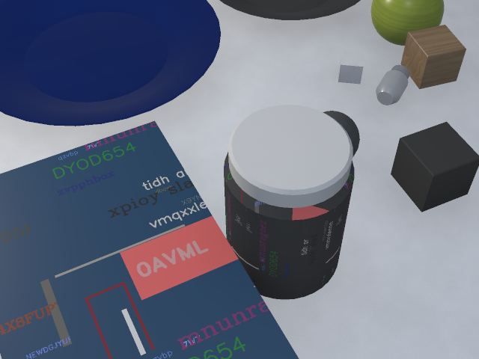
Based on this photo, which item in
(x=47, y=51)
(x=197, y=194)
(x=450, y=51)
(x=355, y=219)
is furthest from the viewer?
(x=47, y=51)

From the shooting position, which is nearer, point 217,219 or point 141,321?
point 141,321

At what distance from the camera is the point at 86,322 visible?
0.380 m

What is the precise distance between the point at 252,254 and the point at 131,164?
122mm

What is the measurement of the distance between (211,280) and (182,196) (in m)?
0.071

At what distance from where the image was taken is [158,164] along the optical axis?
462 millimetres

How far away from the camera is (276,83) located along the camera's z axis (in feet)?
1.878

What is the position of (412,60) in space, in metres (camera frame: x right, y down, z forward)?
(0.150, -0.103, 0.565)

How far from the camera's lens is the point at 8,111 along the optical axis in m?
0.519

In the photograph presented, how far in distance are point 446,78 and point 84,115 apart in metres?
0.310

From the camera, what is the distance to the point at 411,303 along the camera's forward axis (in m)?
0.428

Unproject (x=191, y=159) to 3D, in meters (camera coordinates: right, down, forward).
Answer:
(-0.038, -0.016, 0.513)

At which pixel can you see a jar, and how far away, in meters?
(288,197), 0.349 meters

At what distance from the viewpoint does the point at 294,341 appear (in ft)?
1.346

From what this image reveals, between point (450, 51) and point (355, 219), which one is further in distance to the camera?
point (450, 51)

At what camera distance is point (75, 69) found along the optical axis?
1.907ft

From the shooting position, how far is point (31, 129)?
0.537 meters

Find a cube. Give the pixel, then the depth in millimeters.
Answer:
[435,166], 451 millimeters

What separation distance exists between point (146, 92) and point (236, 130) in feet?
0.651
